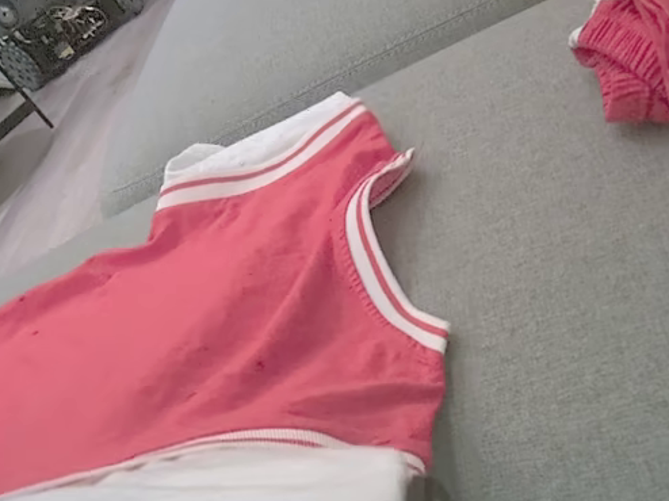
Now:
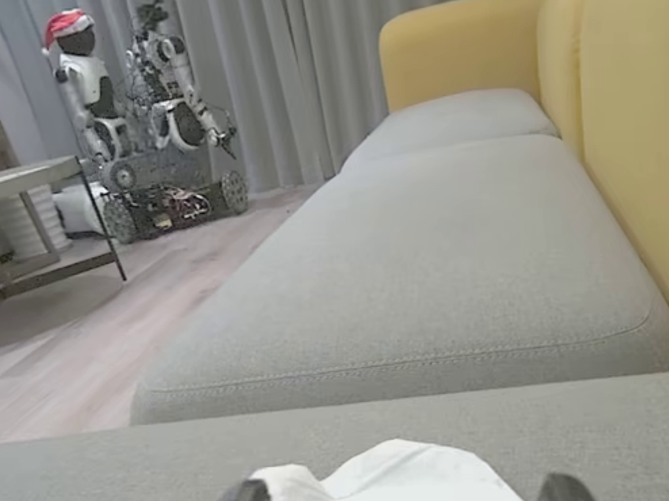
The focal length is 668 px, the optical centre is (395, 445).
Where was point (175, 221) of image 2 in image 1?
[76, 46]
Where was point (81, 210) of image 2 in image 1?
out of view
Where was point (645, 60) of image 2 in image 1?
out of view
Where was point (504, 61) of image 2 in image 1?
out of view
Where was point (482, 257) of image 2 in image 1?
out of view
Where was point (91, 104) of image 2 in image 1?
out of view
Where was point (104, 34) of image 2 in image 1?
out of view
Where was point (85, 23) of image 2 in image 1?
out of view
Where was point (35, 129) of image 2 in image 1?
out of view
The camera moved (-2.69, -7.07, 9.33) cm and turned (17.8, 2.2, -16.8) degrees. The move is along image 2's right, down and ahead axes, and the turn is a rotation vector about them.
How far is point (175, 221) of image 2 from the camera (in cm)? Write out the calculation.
Same point in image 1: (76, 46)
Lens distortion: too large to triangulate
Estimated depth: about 321.1 cm
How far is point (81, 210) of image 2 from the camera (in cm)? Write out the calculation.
Same point in image 1: out of view, so can't triangulate
Estimated depth: about 339.9 cm
